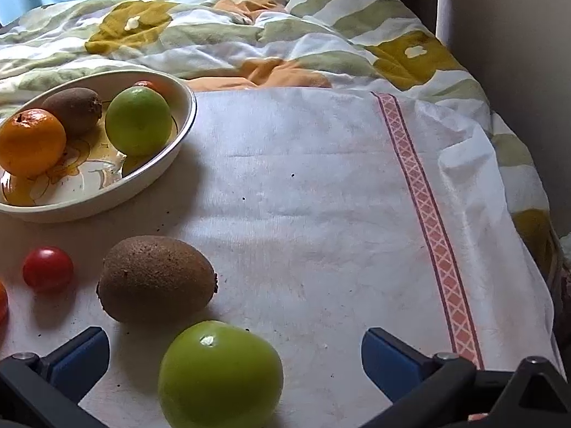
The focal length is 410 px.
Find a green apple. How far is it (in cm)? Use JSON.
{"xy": [221, 380], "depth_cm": 15.3}
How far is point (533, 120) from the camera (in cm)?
72.7
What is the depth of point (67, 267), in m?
0.239
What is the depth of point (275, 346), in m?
0.210
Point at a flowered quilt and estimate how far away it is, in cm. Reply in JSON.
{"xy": [227, 34], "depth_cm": 80.9}
